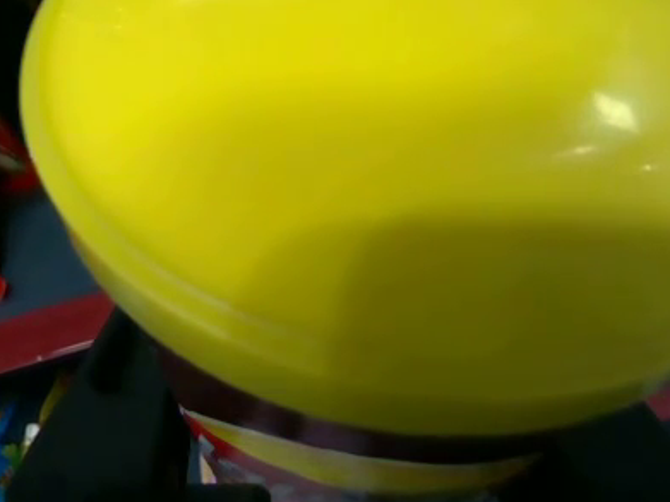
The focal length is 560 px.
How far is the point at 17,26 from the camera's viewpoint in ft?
1.698

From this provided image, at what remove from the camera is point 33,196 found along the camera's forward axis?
503mm

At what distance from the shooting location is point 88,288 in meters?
0.398

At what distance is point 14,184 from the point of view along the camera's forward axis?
0.515 meters

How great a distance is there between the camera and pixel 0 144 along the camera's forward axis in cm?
50.5

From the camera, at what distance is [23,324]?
0.392m
